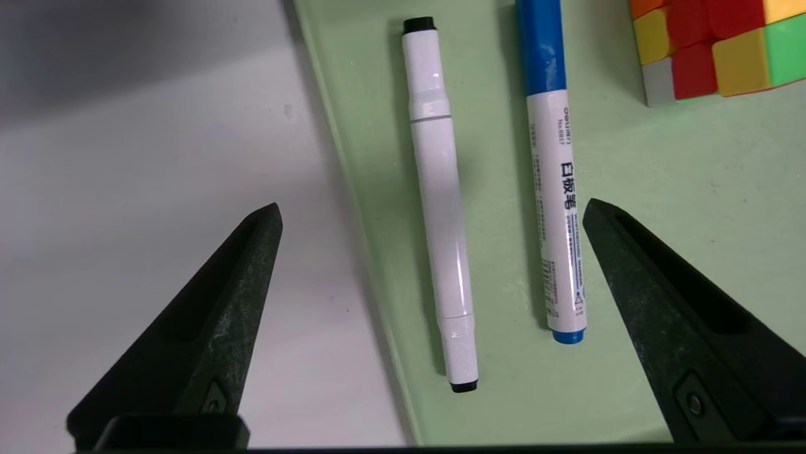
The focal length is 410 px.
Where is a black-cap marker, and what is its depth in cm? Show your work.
Location: (441, 252)
Endpoints: (422, 207), (461, 202)
Size in the image = sqrt((461 - 422)**2 + (207 - 202)**2) = 39 px
Actual size ~ 1.6 cm
Distance from the camera = focal length * actual size / size in the image = 410 * 1.6 / 39 = 16.8 cm
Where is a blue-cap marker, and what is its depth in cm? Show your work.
Location: (557, 208)
Endpoints: (532, 173), (573, 169)
Size in the image = sqrt((573 - 532)**2 + (173 - 169)**2) = 41 px
Actual size ~ 1.6 cm
Distance from the camera = focal length * actual size / size in the image = 410 * 1.6 / 41 = 16.0 cm
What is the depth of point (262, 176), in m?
0.17
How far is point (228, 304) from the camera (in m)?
0.08
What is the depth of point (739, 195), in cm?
18.5
